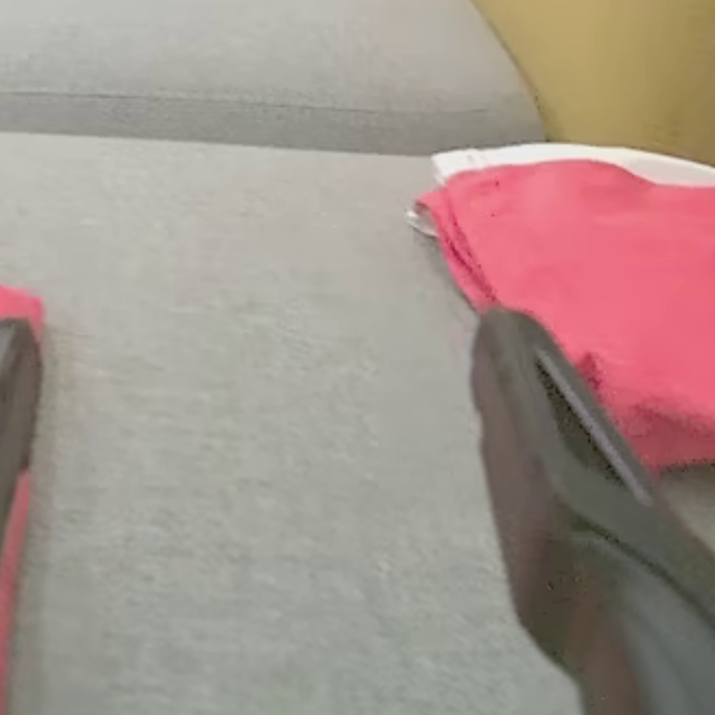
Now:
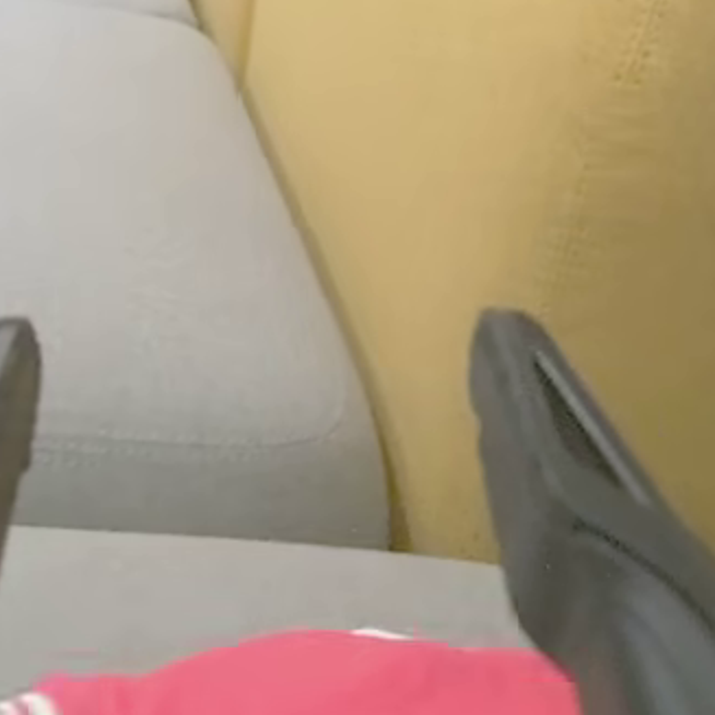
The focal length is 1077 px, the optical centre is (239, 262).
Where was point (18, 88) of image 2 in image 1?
out of view
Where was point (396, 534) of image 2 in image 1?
hidden
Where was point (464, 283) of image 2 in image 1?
out of view
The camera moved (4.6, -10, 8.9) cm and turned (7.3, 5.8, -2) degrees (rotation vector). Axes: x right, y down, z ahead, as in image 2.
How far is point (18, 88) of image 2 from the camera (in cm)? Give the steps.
Match in image 1: out of view, so can't triangulate
Depth ≈ 102.6 cm
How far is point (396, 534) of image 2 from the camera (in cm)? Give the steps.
Match in image 1: hidden, so can't triangulate
Depth ≈ 62.2 cm
